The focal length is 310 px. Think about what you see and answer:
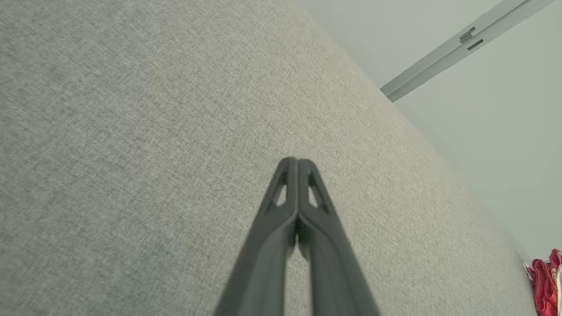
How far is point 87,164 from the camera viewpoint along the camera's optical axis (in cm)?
14.1

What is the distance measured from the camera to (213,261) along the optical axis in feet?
0.519

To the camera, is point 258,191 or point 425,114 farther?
point 425,114

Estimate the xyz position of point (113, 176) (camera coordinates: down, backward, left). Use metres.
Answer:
(0.009, -0.145, 0.080)

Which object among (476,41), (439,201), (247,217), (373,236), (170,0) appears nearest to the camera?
(247,217)

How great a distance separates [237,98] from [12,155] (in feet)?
0.423

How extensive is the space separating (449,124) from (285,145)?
73.1 cm

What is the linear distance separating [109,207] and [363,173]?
20.5 centimetres

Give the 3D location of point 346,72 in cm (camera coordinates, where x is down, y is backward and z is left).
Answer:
(-10.6, -37.0, -8.0)

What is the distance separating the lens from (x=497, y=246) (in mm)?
444

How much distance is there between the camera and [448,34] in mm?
644

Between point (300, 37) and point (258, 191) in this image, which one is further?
point (300, 37)

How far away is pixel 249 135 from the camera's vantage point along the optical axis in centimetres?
20.7

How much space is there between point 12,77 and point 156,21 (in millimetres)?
94

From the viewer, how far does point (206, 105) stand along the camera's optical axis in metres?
0.196

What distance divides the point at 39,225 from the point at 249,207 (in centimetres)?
10.0

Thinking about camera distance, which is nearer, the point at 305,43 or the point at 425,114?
the point at 305,43

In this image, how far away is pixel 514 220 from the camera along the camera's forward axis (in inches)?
38.43

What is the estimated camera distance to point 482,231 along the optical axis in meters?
0.422

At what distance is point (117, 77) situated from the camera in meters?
0.167

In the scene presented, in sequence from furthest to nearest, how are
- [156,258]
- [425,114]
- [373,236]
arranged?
[425,114] → [373,236] → [156,258]

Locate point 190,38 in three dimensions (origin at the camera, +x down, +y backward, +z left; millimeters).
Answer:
(-85, -214, 64)

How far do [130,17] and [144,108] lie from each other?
0.221 ft
